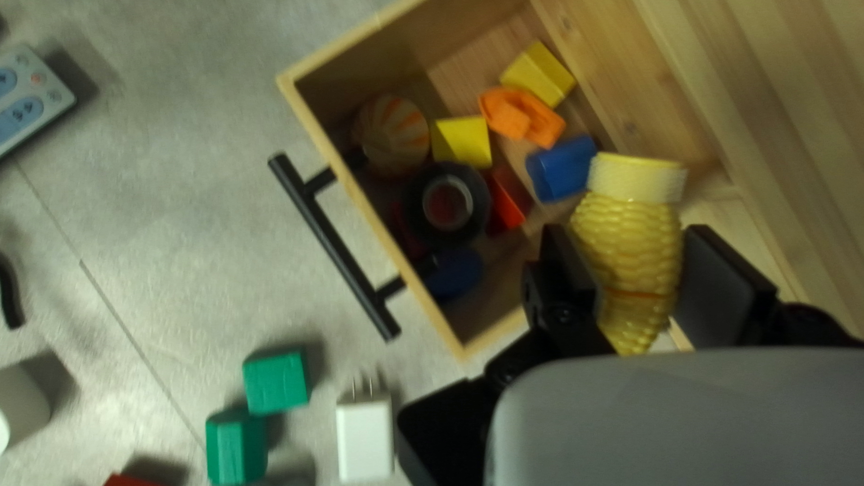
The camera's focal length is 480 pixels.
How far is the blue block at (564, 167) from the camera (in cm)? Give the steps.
Actual size: about 3.7 cm
Opposite edges: (556, 144), (575, 194)
Size in the image = sqrt((575 - 556)^2 + (194 - 144)^2) = 53 px
Distance from the camera = focal length * actual size / size in the image = 480 * 3.7 / 53 = 33.5 cm
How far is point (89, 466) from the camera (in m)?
0.34
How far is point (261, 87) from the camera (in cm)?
35.5
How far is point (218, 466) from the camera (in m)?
0.32
